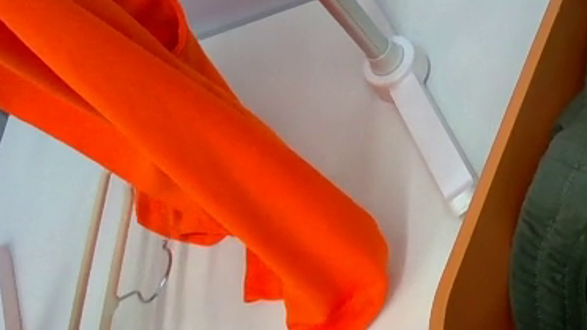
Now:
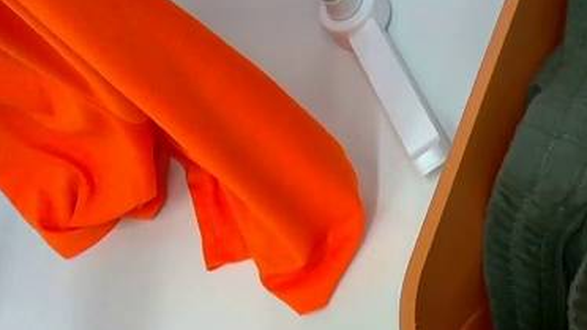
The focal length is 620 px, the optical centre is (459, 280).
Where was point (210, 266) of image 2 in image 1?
[248, 299]
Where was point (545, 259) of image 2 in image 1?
[567, 284]
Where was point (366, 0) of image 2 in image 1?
[407, 57]
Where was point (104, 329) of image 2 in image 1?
out of view
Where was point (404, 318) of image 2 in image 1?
out of view
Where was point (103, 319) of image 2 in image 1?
out of view
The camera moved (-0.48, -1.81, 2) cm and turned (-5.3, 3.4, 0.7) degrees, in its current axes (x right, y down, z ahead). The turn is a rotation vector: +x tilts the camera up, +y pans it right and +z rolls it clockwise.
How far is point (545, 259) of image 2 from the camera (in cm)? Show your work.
Match in image 1: (567, 284)
Lens distortion: small
With the camera's turn undone = (567, 284) rotated by (5.3, -3.4, -0.7) degrees = (529, 226)
Disparity in y = 226 − 259 = -33 px
Pixels from centre = 226 − 280 = -54 px
Depth = (focal length × move down − pixels from centre × move ahead) ÷ disparity = (620 × (-1.81) − (-54) × 2) ÷ (-33) = (-1122.2 − (-108)) ÷ (-33) = -1014.2 ÷ (-33) = 30.7 cm
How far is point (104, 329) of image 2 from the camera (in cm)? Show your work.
Match in image 1: out of view, so can't triangulate
Depth by eye ≈ 56.4 cm
